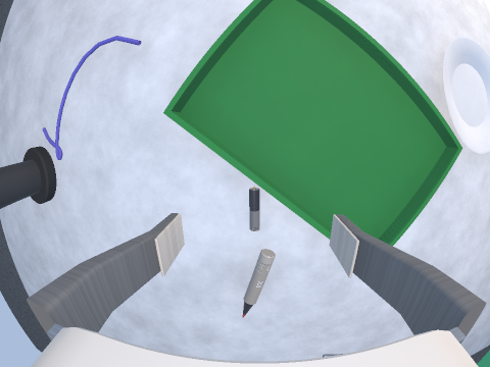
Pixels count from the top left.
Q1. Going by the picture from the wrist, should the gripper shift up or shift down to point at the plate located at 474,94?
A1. Up

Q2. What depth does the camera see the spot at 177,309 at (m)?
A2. 0.272 meters

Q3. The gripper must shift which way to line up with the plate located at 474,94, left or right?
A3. Right

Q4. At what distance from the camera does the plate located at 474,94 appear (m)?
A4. 0.175 meters

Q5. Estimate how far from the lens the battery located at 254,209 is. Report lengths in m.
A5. 0.217 meters

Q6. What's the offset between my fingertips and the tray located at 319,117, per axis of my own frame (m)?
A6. Right by 0.059 meters; up by 0.080 meters; forward by 0.078 meters

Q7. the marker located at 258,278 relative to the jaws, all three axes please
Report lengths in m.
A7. Right by 0.002 meters; down by 0.092 meters; forward by 0.071 meters

